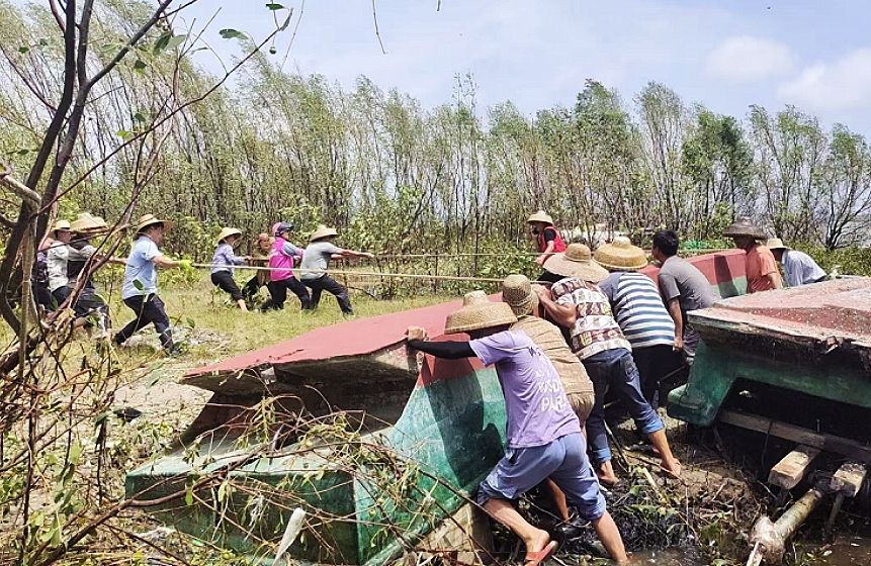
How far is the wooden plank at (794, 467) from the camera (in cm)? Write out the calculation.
Edges: (810, 447), (775, 486)
Actual size ≈ 29.5 cm
Size in the image = √((810 − 775)² + (486 − 447)²) = 52 px
Focal length ≈ 730 px
Depth = focal length × actual size / size in the image = 730 × 29.5 / 52 = 414.1 cm
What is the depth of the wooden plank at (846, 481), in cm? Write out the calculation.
Edges: (856, 463), (845, 496)
Actual size ≈ 19.6 cm
Size in the image = √((856 − 845)² + (496 − 463)²) = 35 px
Depth = focal length × actual size / size in the image = 730 × 19.6 / 35 = 408.8 cm
